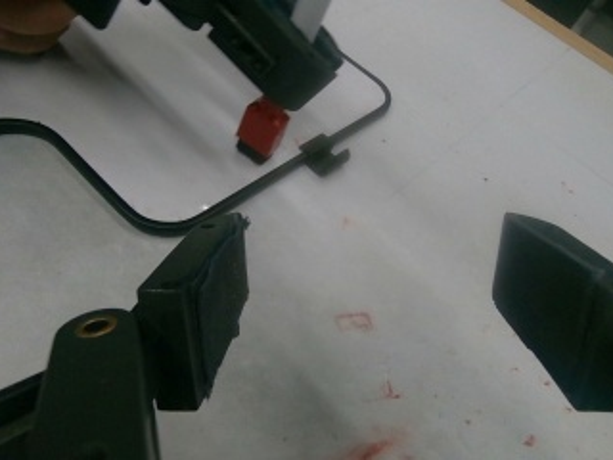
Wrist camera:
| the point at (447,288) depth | 17 cm |
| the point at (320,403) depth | 14 cm |
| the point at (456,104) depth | 26 cm |
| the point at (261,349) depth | 14 cm |
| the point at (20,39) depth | 18 cm |
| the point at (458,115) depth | 25 cm |
